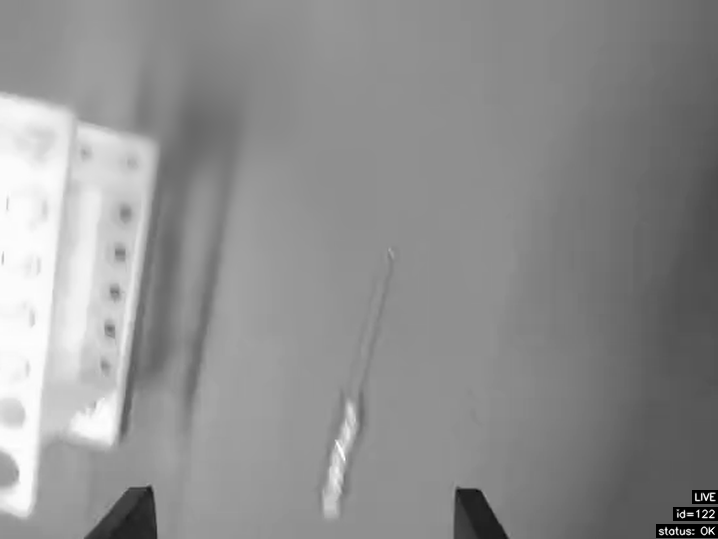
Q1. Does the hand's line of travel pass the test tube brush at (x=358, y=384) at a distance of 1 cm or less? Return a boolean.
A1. false

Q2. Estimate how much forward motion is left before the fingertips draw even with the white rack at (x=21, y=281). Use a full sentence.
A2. The remaining forward travel before the fingers are even with the white rack at (x=21, y=281) is 11.3 cm.

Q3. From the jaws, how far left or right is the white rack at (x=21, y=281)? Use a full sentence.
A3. The off-center distance of the white rack at (x=21, y=281) from the gripper centerline is 15.6 cm to the left.

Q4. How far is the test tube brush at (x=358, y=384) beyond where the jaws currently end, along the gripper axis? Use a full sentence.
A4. Measured along the approach axis, the fingertips are short of the test tube brush at (x=358, y=384) by 19.2 cm.

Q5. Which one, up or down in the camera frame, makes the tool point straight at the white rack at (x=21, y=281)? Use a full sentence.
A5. From the wrist cam's viewpoint, getting the tool on the white rack at (x=21, y=281) means going up.

